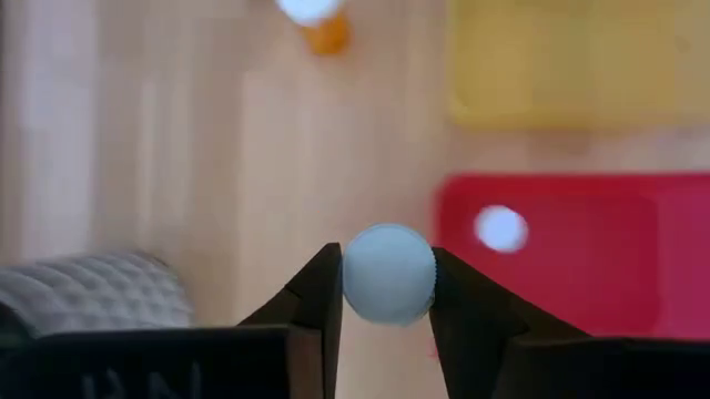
How much distance separates the camera from the point at 428,129 (centimeters)?
29 centimetres.
how far the point at 143,222 from the white-capped bottle at 388,274
In centimeters, please.
29 centimetres.
In this picture, how far from the camera is the point at 143,222 (centimeters)?
32 centimetres.
Depth check: which is nearer the camera, the white-capped bottle at 388,274 or the point at 97,116?
The white-capped bottle at 388,274.
Estimate depth: the point at 413,223. In centimeters, please.
29 centimetres.
From where this photo was taken, how far away is the point at 500,96 (centimeters)?
28 centimetres.
